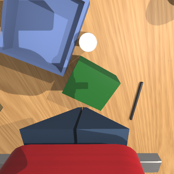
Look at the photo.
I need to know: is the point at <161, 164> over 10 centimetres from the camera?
yes
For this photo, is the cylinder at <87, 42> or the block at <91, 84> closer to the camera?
the cylinder
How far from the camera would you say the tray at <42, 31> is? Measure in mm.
about 164 millimetres
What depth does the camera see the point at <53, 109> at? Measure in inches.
about 8.8 inches
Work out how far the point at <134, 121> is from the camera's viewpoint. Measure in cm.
about 23.3 centimetres
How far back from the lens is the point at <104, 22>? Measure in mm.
about 158 millimetres
